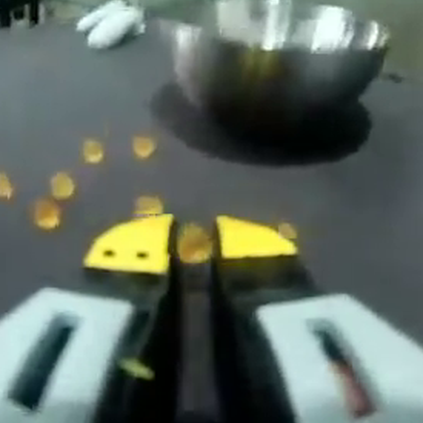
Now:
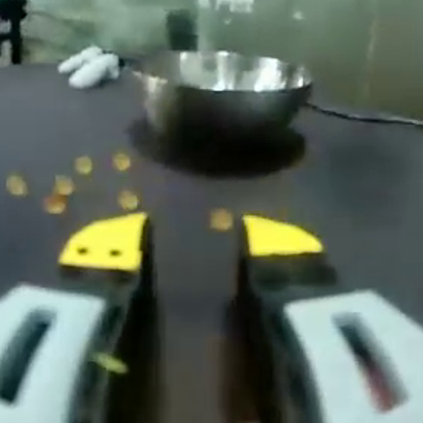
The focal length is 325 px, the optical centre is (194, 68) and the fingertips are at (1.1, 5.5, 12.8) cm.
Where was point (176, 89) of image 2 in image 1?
[214, 46]
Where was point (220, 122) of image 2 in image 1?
[268, 88]
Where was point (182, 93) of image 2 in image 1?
[222, 49]
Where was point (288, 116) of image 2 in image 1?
[358, 85]
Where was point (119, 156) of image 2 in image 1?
[140, 139]
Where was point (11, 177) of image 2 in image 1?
out of view
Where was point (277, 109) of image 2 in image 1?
[342, 76]
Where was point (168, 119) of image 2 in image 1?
[204, 83]
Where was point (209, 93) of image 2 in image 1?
[257, 50]
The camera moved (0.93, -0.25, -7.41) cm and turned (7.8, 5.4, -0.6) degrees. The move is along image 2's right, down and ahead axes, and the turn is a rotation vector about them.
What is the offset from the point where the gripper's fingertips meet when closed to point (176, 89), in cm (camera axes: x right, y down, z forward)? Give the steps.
In image 1: (214, 46)
Lens distortion: small
Without the rotation = (214, 46) rotated by (-7.8, -5.4, 0.6) degrees = (183, 90)
Shift in x = 183 - 176 = 7 px, too small to triangulate
Depth by eye ≈ 26.8 cm
Right of the camera = (x - centre x) · depth / focal length = (176 - 194) · 26.8 / 325 = -1.5 cm
Down from the camera = (y - centre y) · depth / focal length = (89 - 68) · 26.8 / 325 = 1.7 cm
From the fingertips = (right, down, depth) - fingertips = (-1.5, 1.7, 26.8) - (1.1, 5.5, 12.8) = (-2.6, -3.8, 14.0) cm
Between the fingers? no
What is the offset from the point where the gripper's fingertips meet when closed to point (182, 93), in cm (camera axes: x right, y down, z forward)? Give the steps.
In image 1: (222, 49)
Lens distortion: small
Without the rotation = (222, 49) rotated by (-7.8, -5.4, 0.6) degrees = (191, 93)
Shift in x = 191 - 182 = 9 px, too small to triangulate
Depth by eye ≈ 26.7 cm
Right of the camera = (x - centre x) · depth / focal length = (182 - 194) · 26.7 / 325 = -1.0 cm
Down from the camera = (y - centre y) · depth / focal length = (93 - 68) · 26.7 / 325 = 2.1 cm
From the fingertips = (right, down, depth) - fingertips = (-1.0, 2.1, 26.7) - (1.1, 5.5, 12.8) = (-2.1, -3.4, 13.9) cm
Between the fingers? no
